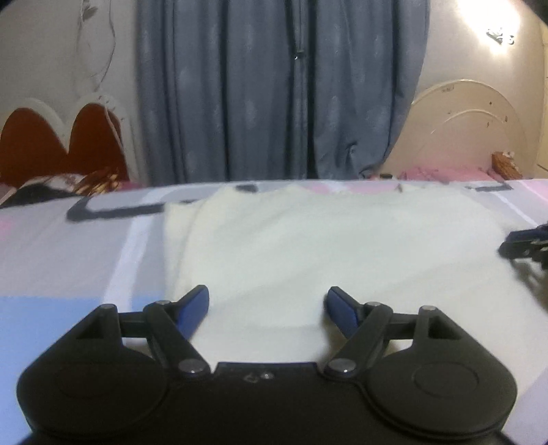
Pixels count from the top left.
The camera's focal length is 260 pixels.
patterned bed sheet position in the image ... (69, 246)
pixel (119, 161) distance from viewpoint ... 102 centimetres
